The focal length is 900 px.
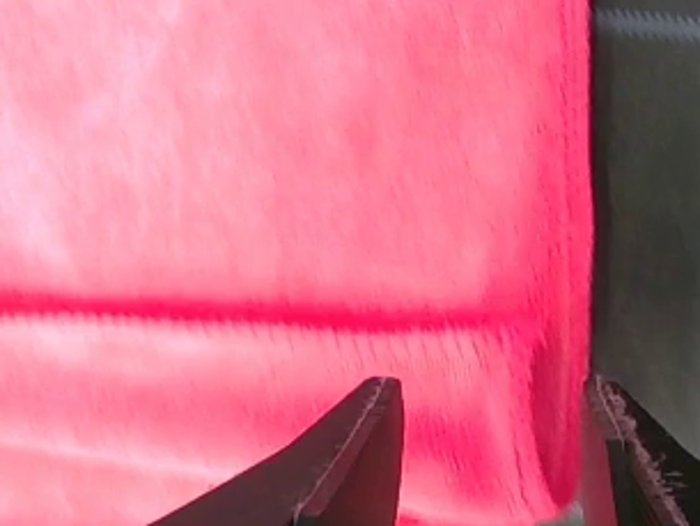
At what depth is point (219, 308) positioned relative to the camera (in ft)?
0.726

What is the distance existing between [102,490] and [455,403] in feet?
0.369

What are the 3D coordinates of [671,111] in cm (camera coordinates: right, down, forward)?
(6.4, -3.1, 17.4)

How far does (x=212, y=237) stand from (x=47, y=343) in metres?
0.058

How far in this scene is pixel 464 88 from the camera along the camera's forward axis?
187 mm

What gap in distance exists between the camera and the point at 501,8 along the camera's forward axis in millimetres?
181

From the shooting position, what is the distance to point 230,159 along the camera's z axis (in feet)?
0.703

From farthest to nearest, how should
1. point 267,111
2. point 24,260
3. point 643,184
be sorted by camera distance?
point 24,260
point 267,111
point 643,184

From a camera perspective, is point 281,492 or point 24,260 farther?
point 24,260

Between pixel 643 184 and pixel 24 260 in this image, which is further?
pixel 24 260

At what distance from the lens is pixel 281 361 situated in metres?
0.212

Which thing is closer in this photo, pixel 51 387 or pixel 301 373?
pixel 301 373

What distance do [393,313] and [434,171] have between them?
1.29 inches

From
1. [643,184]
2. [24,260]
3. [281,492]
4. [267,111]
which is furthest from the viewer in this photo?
[24,260]

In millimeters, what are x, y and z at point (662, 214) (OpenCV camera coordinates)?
(64, -10, 179)

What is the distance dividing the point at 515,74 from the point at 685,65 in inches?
1.34

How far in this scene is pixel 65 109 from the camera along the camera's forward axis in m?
0.232

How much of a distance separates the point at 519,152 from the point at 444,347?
0.044 metres

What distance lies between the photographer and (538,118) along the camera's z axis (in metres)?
0.181

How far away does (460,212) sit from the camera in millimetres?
193

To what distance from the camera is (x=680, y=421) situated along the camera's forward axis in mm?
185

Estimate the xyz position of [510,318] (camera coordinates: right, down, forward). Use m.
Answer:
(0.034, 0.012, 0.186)

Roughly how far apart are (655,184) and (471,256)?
42mm
